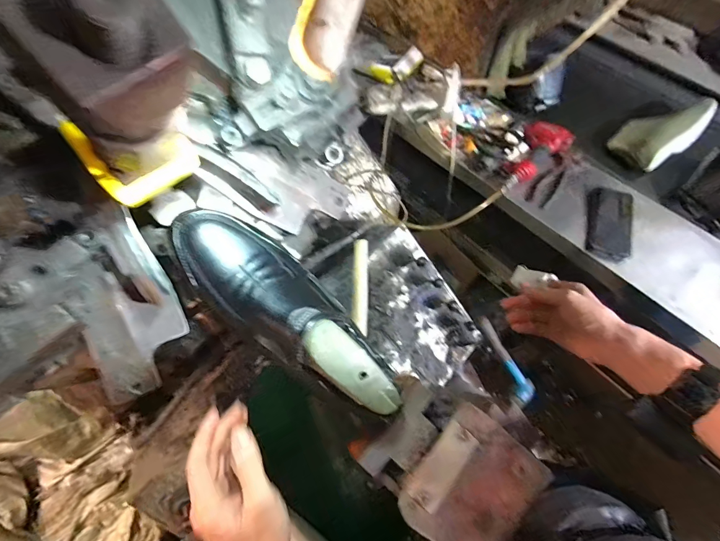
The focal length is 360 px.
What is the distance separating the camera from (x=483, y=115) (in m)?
0.926

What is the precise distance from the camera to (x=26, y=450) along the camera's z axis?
129.6cm

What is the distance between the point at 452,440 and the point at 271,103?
38.1 centimetres

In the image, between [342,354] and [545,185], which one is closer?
[342,354]

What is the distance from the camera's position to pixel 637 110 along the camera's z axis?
103.0 cm

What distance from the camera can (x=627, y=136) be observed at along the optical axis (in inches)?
34.46

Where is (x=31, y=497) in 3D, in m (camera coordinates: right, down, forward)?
(-1.310, 0.906, 1.443)

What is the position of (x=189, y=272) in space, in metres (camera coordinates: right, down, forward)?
(-0.163, 0.002, 0.347)

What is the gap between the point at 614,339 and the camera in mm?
448

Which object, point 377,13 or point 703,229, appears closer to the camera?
point 703,229

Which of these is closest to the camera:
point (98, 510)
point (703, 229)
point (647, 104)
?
point (703, 229)

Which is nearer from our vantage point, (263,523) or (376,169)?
(263,523)

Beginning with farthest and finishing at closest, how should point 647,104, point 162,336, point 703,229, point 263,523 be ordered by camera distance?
point 647,104 → point 703,229 → point 162,336 → point 263,523

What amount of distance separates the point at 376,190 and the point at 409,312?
0.401 m

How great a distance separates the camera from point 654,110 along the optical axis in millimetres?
1008

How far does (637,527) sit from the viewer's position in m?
0.440

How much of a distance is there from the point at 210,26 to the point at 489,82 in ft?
2.730

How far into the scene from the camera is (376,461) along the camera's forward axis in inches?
14.05

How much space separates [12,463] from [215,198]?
1.812 m

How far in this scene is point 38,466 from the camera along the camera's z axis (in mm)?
1458

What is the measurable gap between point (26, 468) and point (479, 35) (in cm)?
219.9

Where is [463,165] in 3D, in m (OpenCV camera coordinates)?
(0.258, -0.259, 0.898)

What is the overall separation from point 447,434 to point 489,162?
69.4 centimetres
